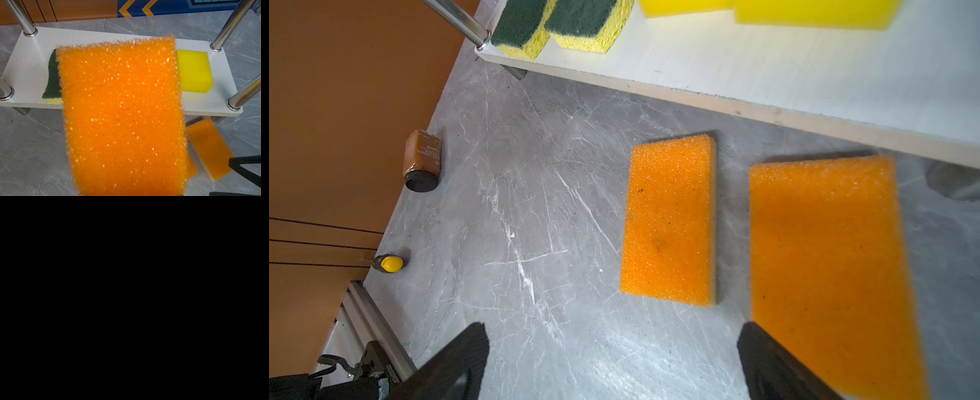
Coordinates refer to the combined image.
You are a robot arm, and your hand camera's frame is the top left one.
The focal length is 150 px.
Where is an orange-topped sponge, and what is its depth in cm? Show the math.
Position in the image: (122, 113)
Opposite edges: (68, 155), (187, 141)
Apparent size = √((187 − 68)² + (155 − 141)²) = 120 px
Actual size ≈ 6.8 cm
Depth = focal length × actual size ÷ apparent size = 150 × 6.8 ÷ 120 = 8.5 cm
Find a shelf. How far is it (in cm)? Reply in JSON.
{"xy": [27, 60], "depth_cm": 32.2}
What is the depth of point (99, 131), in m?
0.081
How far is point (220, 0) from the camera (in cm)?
57.2
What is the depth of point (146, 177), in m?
0.082
